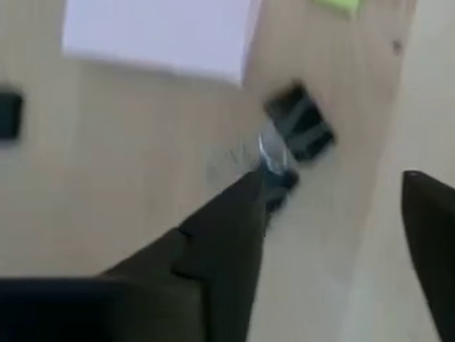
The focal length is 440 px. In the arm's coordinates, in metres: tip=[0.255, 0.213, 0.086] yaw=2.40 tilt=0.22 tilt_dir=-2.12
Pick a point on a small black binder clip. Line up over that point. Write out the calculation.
Small black binder clip: pixel (294, 132)
Where the gripper would land: (321, 127)
Gap right in the image ≈ -0.011 m
Gap up in the image ≈ -0.002 m
Image right, in the arm's axes = (cos(yaw), sin(yaw)) = (cos(2.40), sin(2.40)) = (-0.737, 0.675)
Image up, in the arm's axes = (-sin(yaw), cos(yaw)) = (-0.675, -0.737)
Move = gap right × image right + gap up × image up = -0.011 × (-0.737, 0.675) + (-0.002) × (-0.675, -0.737) = (0.009, -0.006) m
New position = tip + move = (0.255, 0.213) + (0.009, -0.006) = (0.264, 0.207) m
Length of the move = √(0.009² + (-0.006)²) = 0.011 m
Already lined up (within 0.02 m)? 0.011 < 0.02, so yes
